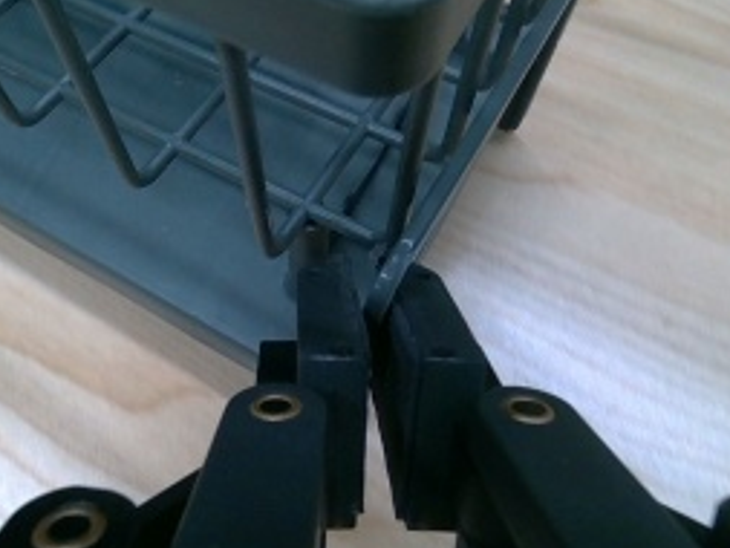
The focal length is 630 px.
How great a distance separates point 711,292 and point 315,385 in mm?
120

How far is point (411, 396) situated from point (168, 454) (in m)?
0.08

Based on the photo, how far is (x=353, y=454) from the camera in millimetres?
76

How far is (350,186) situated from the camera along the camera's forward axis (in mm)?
131

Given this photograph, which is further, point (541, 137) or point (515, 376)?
point (541, 137)

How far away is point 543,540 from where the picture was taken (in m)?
0.06

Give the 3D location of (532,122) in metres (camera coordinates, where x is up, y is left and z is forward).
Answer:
(0.041, -0.045, 0.176)

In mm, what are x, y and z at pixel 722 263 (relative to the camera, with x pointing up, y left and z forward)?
(2, -86, 160)

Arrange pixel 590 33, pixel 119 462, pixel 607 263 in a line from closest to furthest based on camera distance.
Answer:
pixel 119 462 → pixel 607 263 → pixel 590 33

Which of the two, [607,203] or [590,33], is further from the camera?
[590,33]

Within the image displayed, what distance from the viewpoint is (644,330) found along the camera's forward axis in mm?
152

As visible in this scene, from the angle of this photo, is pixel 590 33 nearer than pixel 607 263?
No

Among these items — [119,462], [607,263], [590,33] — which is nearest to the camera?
[119,462]

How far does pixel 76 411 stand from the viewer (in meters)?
0.14

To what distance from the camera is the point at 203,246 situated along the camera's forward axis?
0.13 metres

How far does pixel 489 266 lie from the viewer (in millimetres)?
158

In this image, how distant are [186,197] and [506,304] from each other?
3.12 inches

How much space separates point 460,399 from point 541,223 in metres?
0.10

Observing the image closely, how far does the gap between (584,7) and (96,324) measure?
0.17m

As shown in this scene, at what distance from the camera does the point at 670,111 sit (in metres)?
0.18

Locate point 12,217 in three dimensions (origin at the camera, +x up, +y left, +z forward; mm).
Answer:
(13, 81, 137)

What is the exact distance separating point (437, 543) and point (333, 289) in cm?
7.1

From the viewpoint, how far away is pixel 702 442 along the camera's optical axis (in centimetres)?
14.2
